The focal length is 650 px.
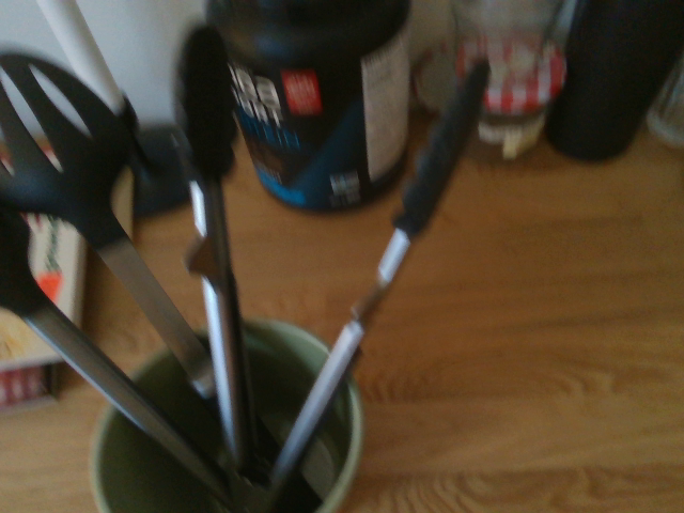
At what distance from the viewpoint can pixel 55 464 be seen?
0.440 meters

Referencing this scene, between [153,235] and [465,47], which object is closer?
[465,47]

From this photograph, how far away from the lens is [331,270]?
516 mm

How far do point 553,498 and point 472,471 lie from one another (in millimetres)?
50

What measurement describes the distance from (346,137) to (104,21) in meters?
0.210

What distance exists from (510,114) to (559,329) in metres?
0.164

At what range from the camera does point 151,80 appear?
0.549 metres

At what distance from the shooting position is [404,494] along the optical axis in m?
0.415

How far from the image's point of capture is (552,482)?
412 millimetres

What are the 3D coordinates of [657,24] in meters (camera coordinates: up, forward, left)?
(0.147, 0.423, -0.204)

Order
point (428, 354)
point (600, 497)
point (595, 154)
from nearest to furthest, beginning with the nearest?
point (600, 497)
point (428, 354)
point (595, 154)

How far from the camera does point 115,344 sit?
48.7 cm

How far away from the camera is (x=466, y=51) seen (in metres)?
0.469

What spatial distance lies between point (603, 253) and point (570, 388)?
0.118 m

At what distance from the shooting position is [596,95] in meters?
0.488

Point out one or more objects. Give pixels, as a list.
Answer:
- holder (345, 426)

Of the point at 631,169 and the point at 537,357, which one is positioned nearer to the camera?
the point at 537,357

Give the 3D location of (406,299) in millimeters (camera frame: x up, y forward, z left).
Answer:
(-38, 493, -48)
